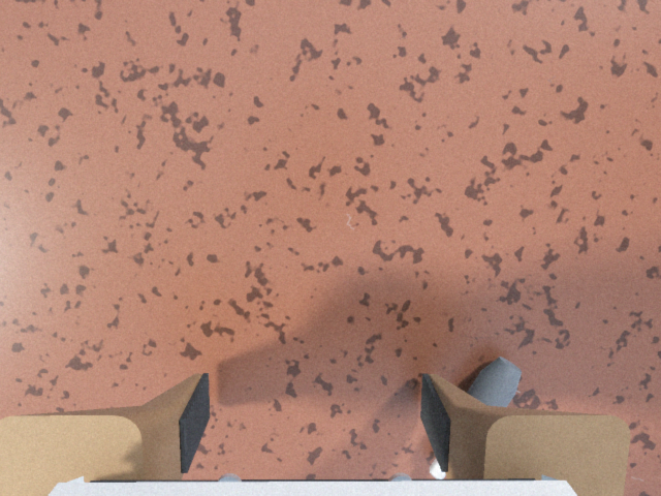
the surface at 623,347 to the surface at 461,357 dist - 5.3cm
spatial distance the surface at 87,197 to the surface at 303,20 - 8.4cm
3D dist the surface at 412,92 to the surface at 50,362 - 14.2cm
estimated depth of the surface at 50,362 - 17.0cm
